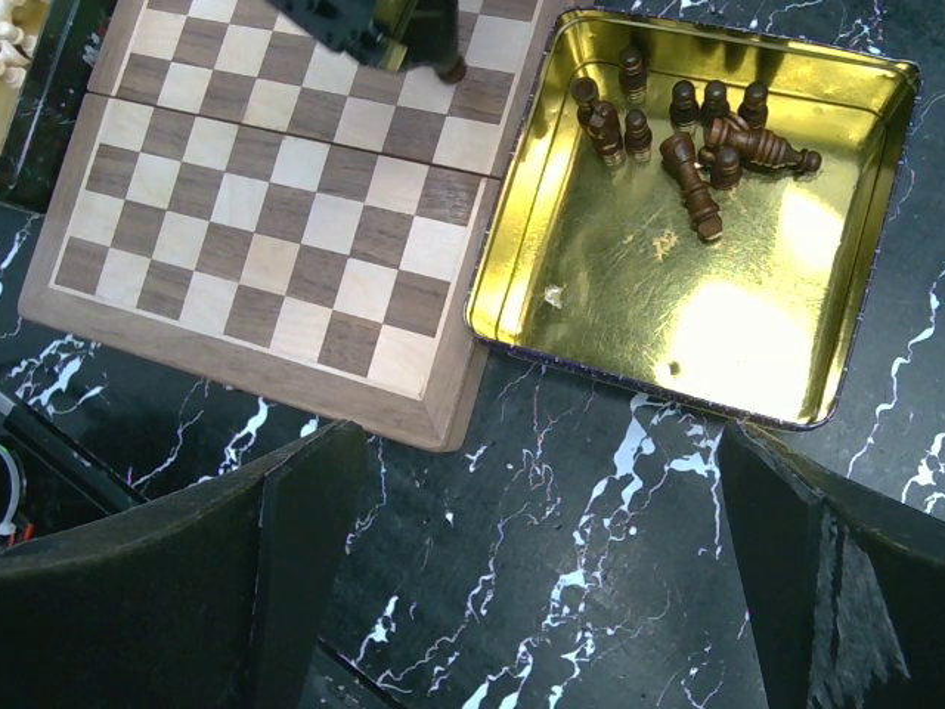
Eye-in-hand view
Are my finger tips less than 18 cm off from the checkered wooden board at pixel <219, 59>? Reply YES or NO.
NO
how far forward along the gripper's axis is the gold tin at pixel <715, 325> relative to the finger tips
13.9 cm
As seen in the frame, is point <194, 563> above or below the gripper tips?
below
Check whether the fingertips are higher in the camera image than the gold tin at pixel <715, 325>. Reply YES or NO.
NO
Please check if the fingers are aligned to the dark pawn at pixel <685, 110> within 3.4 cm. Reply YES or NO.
NO
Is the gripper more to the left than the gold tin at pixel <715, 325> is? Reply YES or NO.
YES
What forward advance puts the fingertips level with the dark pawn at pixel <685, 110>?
22.3 cm
